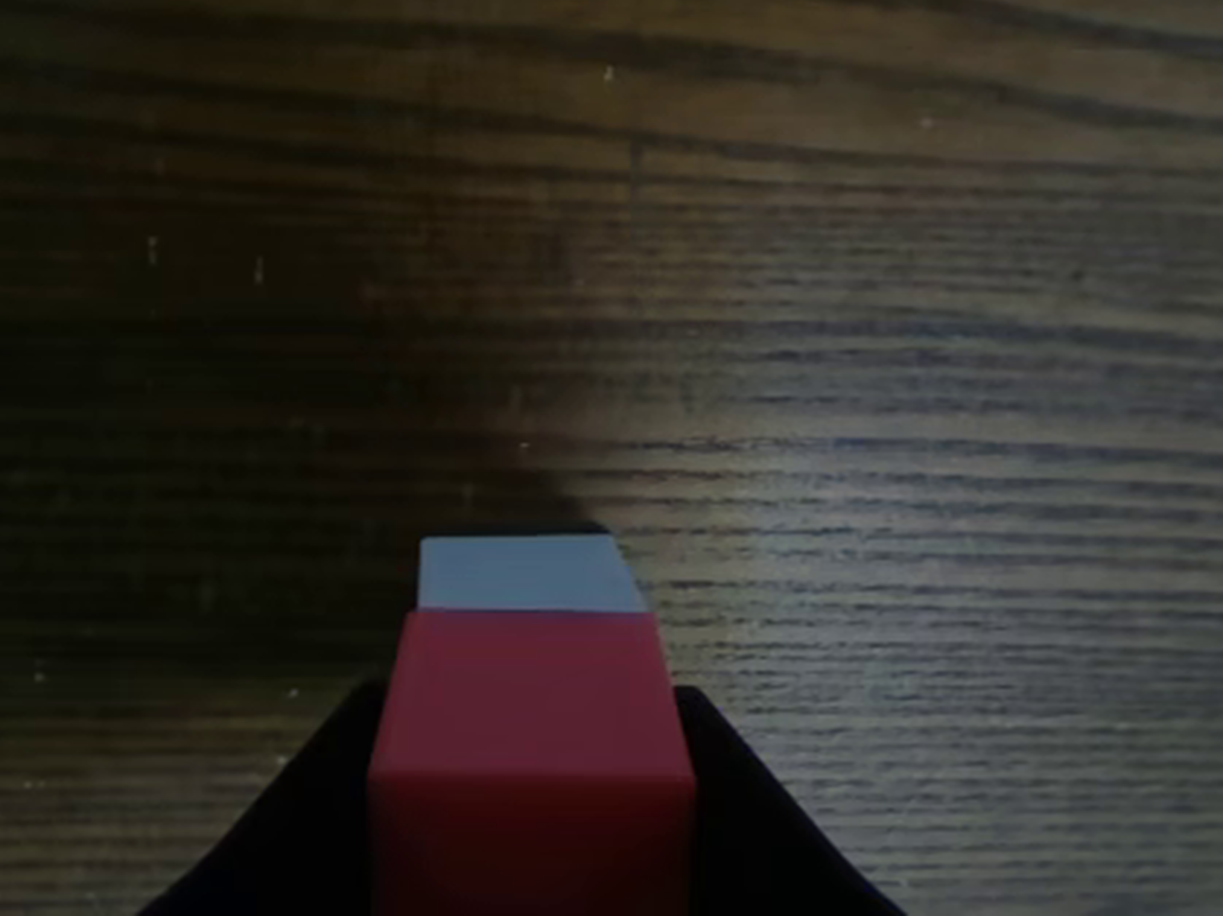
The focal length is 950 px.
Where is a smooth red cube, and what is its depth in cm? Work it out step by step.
Position in the image: (532, 768)
Opposite edges: (372, 762), (690, 762)
Span in the image = 690 - 372 = 318 px
Actual span: about 2.6 cm
Distance = focal length * actual span / span in the image = 950 * 2.6 / 318 = 7.8 cm
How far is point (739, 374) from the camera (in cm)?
12.7
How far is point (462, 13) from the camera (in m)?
0.12
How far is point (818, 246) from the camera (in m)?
0.12
